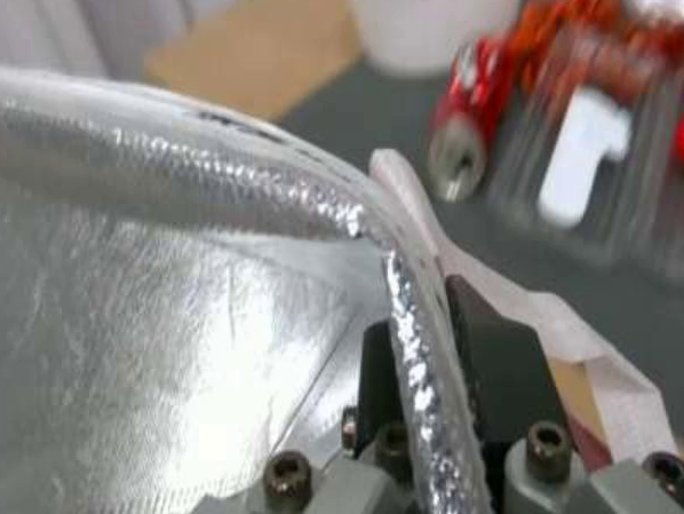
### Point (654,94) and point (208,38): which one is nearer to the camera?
point (654,94)

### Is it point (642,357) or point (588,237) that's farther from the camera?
point (588,237)

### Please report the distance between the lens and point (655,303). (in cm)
34.6 centimeters

